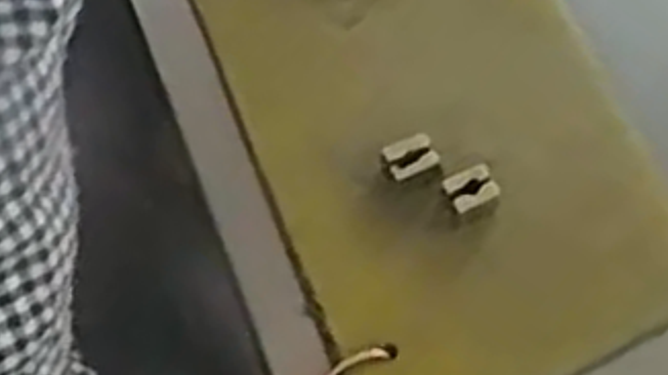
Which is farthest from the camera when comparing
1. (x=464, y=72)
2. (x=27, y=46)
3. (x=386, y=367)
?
(x=464, y=72)

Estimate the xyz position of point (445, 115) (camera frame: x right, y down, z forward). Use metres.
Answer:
(0.029, -0.019, 0.343)

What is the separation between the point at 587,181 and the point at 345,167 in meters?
0.062

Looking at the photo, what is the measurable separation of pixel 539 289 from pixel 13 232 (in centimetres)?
13.0

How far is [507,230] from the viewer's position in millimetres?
325

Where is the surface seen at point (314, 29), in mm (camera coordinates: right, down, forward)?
(-5, -43, 362)

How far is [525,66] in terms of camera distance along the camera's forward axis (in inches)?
14.04

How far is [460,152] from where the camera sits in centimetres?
33.6

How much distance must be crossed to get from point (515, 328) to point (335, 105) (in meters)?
0.077

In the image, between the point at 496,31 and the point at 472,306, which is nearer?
the point at 472,306

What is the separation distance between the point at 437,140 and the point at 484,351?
58mm

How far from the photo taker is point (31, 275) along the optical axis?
257 millimetres

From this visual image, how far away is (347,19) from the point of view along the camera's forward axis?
1.191 feet

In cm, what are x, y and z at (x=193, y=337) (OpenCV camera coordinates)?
(-5.8, 6.2, 55.8)

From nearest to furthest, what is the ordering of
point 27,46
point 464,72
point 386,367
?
point 27,46, point 386,367, point 464,72

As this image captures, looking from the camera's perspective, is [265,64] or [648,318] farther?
[265,64]

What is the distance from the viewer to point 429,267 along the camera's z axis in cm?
32.3

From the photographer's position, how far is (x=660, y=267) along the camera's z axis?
32.3 cm

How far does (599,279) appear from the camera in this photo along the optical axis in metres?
0.320

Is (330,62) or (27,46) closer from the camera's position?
(27,46)

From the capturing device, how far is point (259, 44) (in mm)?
360

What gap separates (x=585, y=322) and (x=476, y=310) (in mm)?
26
